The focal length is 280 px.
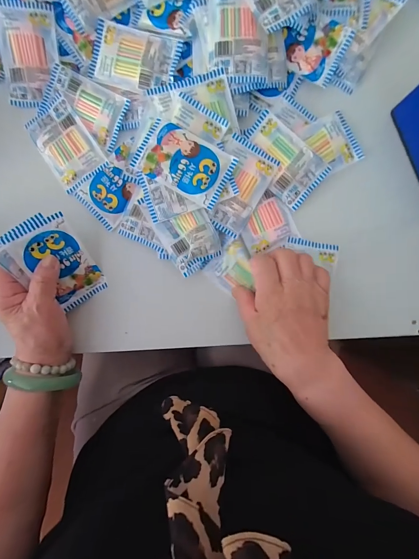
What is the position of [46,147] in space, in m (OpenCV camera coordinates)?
(-0.199, -0.160, 0.341)

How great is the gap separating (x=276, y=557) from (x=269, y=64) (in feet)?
1.397

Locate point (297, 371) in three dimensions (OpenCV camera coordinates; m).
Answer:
(0.086, 0.090, 0.273)

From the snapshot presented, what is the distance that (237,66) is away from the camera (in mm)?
308

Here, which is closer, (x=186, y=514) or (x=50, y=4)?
(x=186, y=514)

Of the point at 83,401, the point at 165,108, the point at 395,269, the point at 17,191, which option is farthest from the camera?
the point at 395,269

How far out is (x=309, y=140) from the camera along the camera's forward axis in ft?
1.085

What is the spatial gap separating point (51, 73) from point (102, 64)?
0.062 meters

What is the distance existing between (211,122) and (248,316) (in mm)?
219

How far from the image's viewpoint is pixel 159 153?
306mm

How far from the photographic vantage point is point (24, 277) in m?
0.295

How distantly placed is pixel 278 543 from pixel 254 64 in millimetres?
414

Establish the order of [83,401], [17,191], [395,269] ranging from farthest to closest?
[395,269] > [17,191] > [83,401]

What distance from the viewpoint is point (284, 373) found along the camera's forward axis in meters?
0.276

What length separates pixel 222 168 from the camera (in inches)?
12.25

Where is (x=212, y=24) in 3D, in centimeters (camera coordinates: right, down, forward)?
(0.3, -27.8, 30.6)

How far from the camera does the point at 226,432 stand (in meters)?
0.243

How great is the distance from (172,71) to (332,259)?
0.939 feet

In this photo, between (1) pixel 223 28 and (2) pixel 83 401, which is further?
(2) pixel 83 401

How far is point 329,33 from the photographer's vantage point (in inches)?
12.57

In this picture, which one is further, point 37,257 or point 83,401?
point 83,401

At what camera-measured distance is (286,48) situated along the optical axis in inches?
12.64

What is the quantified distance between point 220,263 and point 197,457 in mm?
200
